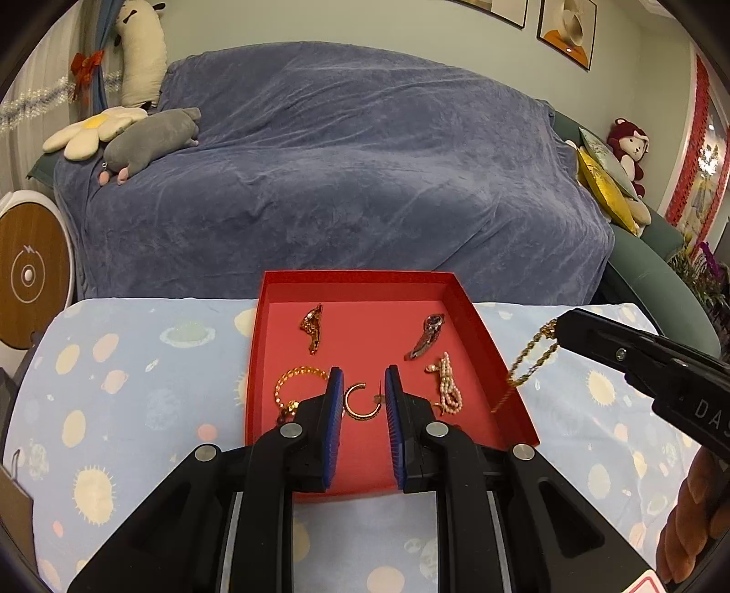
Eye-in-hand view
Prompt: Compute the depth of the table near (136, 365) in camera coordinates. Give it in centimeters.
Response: Approximately 23.9 cm.

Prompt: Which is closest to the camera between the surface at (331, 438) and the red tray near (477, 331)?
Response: The surface at (331, 438) is closer to the camera.

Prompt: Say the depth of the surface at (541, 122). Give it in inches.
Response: The camera is 42.3 in from the surface at (541, 122).

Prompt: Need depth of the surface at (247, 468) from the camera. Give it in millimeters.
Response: About 66 mm from the camera.

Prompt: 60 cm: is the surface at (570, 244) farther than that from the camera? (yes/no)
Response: Yes.

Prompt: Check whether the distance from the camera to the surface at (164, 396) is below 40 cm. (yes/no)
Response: Yes.

